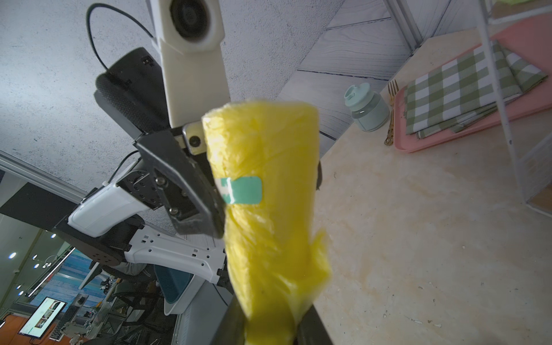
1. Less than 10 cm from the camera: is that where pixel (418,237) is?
no
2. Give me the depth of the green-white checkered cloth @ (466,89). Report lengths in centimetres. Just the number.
35.8
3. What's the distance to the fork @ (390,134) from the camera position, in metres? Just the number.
0.456
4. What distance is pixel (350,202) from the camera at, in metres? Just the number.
0.447
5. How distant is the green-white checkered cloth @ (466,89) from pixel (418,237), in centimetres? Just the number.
27.9
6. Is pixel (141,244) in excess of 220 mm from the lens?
yes
